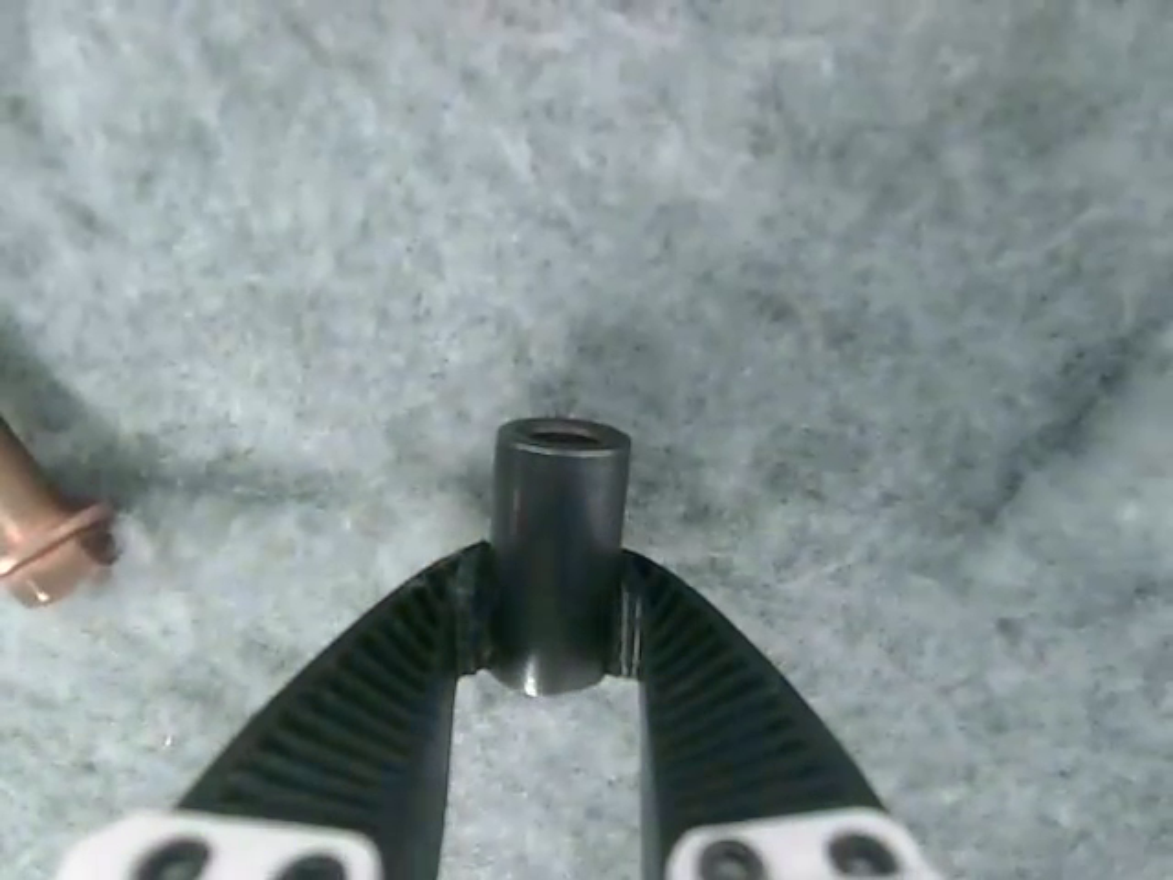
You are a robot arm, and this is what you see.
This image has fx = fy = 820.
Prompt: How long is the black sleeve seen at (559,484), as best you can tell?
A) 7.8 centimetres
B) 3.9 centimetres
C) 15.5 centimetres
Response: B

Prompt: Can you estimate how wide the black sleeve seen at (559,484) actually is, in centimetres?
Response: 1.7 centimetres

